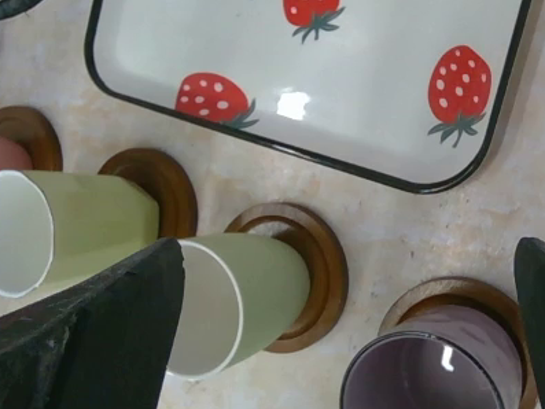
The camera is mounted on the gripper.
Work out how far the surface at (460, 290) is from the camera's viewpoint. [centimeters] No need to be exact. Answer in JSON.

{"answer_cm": 38}

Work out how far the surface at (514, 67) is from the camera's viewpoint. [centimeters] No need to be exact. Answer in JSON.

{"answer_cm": 36}

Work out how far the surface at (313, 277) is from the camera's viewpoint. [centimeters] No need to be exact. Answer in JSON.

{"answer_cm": 43}

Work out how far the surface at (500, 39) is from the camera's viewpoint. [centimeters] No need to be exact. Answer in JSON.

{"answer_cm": 35}

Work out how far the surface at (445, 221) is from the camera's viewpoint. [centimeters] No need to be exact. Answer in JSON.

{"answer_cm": 38}

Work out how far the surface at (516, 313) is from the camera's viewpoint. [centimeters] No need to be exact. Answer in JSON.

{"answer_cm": 36}

